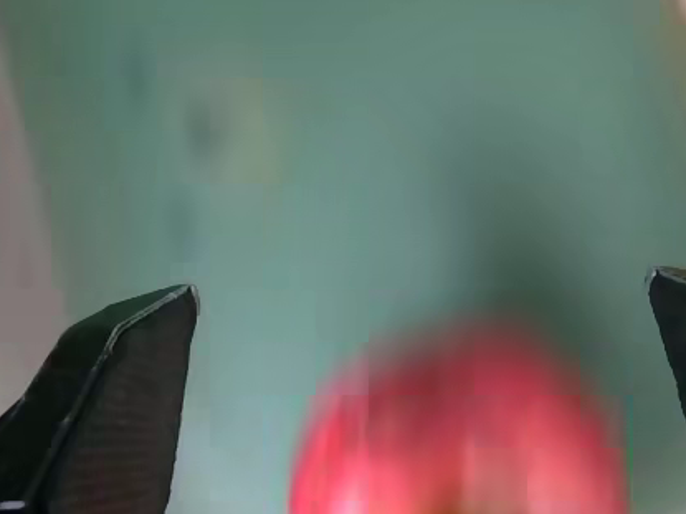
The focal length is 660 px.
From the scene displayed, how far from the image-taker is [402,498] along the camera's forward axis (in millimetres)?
125

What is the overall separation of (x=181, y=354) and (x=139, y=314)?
15mm

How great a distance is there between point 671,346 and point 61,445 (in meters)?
0.082

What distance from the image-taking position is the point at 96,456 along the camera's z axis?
2.59 inches

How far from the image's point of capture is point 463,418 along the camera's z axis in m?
0.127

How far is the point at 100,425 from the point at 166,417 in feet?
0.065

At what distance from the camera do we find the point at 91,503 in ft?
0.212

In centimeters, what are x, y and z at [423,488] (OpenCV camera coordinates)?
(1.6, 4.5, 12.5)

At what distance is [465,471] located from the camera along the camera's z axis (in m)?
0.124

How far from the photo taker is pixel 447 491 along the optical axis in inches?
4.89

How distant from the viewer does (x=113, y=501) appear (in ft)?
0.225

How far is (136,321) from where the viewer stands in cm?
7.8

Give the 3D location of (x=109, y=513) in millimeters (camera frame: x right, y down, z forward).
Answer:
(-24, 27, 68)

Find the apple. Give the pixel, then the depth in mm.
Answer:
[462,503], 123 mm

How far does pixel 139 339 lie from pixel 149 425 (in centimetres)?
1.1
